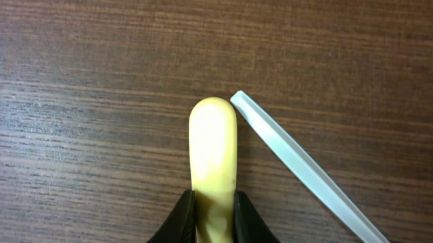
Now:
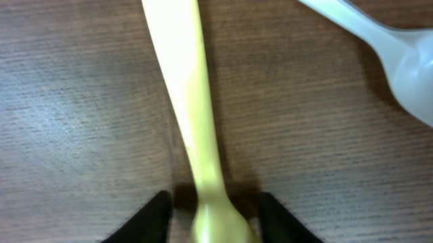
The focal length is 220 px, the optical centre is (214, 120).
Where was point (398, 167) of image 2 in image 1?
out of view
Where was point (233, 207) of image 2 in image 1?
out of view
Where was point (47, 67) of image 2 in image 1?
[76, 208]
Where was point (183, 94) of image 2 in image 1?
out of view
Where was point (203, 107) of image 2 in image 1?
out of view
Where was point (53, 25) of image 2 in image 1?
[96, 170]
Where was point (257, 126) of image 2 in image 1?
out of view
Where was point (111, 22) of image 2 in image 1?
[150, 180]
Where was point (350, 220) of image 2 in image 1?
out of view
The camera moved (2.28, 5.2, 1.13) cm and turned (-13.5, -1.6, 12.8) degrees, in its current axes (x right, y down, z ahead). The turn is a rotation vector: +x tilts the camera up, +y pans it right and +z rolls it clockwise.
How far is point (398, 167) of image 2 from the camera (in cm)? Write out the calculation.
Same point in image 1: out of view, so can't triangulate
Estimated depth: about 9.8 cm
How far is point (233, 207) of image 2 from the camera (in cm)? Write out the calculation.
Same point in image 1: out of view, so can't triangulate
Estimated depth: about 9.5 cm
